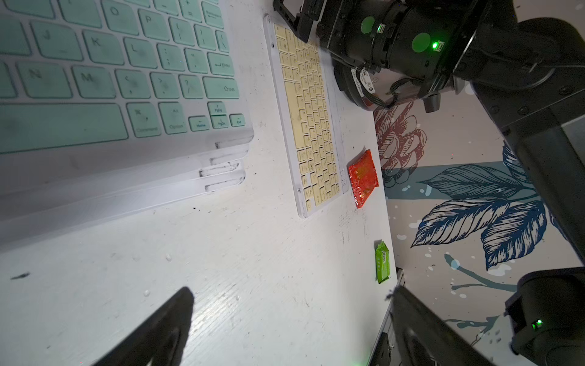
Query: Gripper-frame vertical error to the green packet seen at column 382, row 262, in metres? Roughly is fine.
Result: You'd move 0.28 m down.
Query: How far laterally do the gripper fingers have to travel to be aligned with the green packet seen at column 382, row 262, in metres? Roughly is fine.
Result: 0.21 m to the right.
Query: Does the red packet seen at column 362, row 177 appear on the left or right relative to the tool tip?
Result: Right, I think.
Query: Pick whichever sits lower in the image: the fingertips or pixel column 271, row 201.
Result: In the image, the fingertips appear lower than pixel column 271, row 201.
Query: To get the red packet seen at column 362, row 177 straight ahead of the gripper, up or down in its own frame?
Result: Move the gripper down.
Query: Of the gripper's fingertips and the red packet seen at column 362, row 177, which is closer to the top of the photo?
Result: The red packet seen at column 362, row 177 is closer to the top edge than the gripper's fingertips.
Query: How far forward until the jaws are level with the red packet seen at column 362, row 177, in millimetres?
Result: Around 313 mm to go.
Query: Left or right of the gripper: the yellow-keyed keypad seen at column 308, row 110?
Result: The answer is right.
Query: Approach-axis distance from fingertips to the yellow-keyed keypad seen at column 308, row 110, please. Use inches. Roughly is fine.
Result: 10 in more.
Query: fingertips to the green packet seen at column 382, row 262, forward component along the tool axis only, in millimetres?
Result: It's 274 mm.
